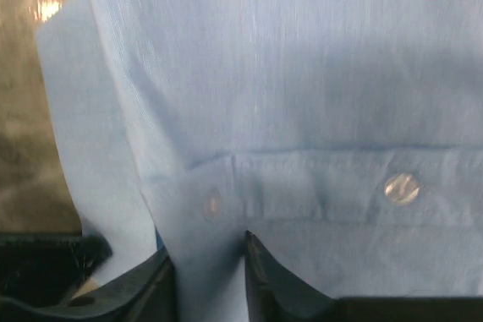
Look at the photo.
- Should the end effector go left or right so it's aligned with the shirt at 288,84?
= right
- How far ahead, along the approach direction, is the shirt at 288,84 from the gripper fingers? [cm] Digits only.
= 4.2
